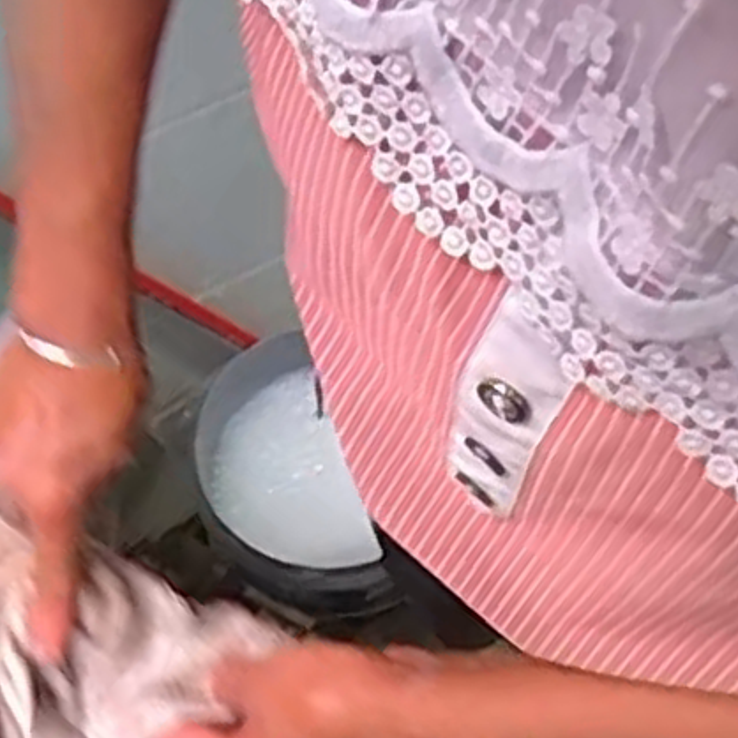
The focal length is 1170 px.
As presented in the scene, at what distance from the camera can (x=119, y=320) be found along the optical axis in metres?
0.513

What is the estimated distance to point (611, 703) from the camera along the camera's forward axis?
0.418m

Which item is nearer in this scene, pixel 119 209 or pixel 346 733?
pixel 346 733

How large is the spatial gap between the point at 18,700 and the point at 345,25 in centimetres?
37.9

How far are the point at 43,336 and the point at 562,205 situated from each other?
0.315 m

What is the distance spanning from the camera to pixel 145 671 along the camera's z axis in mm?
538

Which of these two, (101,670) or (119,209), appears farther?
(101,670)

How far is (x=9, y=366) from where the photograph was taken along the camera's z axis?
52.9 cm

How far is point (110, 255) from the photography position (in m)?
0.501

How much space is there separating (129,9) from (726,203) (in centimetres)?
31.4

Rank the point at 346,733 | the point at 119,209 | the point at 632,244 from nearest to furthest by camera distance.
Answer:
1. the point at 632,244
2. the point at 346,733
3. the point at 119,209

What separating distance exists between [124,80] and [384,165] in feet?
0.750

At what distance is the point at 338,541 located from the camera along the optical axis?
107.2 centimetres

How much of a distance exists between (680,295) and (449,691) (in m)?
0.245

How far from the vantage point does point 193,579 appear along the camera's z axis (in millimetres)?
1929

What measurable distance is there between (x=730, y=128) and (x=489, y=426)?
0.118m

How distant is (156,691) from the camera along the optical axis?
1.746 ft

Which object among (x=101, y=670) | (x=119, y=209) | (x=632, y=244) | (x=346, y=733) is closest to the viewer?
(x=632, y=244)

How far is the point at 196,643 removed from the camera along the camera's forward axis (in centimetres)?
53.4

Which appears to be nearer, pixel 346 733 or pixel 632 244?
pixel 632 244

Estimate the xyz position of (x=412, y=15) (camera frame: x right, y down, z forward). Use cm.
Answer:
(0.9, -7.8, 26.5)

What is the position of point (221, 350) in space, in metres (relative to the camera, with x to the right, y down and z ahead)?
(-0.198, -0.023, 1.550)

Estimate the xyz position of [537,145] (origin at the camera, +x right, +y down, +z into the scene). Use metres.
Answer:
(0.036, -0.048, 0.257)
